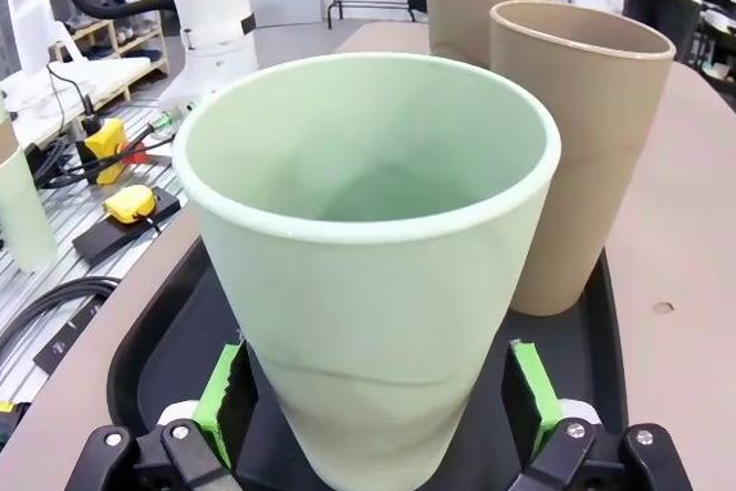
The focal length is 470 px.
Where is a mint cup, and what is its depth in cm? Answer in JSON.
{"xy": [366, 189], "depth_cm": 15.9}
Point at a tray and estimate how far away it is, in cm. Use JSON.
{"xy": [163, 363], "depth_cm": 23.3}
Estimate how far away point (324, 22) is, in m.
3.974
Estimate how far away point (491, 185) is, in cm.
13.0
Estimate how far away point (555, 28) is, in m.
0.214
